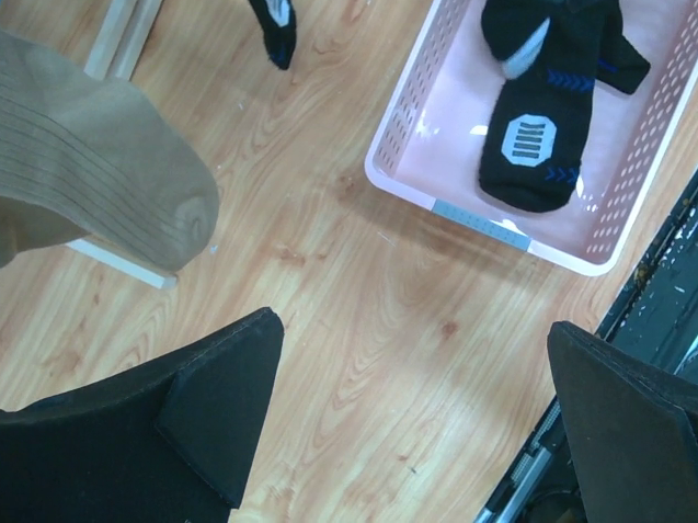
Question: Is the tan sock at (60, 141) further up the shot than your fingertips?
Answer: Yes.

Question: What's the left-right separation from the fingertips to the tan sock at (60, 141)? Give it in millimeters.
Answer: Just about 163 millimeters to the left.

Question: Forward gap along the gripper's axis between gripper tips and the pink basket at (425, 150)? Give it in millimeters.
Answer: Around 292 millimeters to go.

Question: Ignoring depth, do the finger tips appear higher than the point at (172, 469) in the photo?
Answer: Yes.

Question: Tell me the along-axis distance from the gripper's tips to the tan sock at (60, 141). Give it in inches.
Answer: 3.8 inches.

